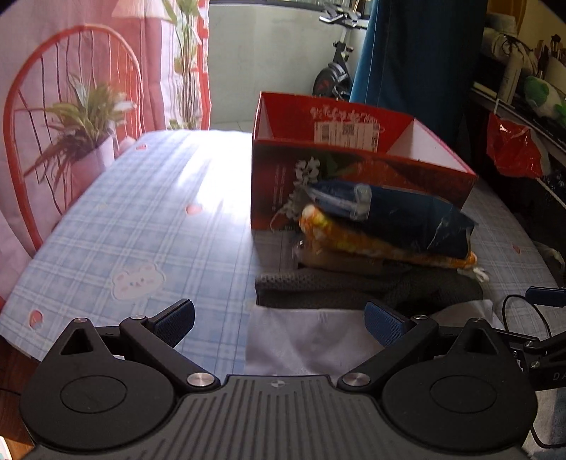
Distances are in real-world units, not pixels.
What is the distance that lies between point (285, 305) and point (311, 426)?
192mm

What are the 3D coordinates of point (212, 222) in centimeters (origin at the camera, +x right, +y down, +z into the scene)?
(-9.0, -2.3, 35.5)

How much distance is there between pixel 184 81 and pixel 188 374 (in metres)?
0.920

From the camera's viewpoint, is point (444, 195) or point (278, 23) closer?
point (444, 195)

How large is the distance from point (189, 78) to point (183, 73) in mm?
51

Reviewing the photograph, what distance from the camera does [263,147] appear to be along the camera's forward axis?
10.38 inches

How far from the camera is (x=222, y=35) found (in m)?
1.487

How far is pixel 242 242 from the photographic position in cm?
33.2

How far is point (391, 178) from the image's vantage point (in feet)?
0.946

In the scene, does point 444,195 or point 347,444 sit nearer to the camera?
point 347,444

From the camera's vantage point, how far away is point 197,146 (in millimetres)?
525

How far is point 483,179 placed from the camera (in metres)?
0.588

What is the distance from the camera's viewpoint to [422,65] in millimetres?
441

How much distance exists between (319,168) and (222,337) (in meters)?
0.204

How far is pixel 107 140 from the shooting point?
1.430 ft

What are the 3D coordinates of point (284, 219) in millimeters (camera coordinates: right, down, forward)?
(8, -25, 336)

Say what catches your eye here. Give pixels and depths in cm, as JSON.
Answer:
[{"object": "red box", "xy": [279, 184], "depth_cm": 29.7}, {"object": "navy packet", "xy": [407, 216], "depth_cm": 19.2}]

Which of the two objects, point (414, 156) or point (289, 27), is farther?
point (289, 27)
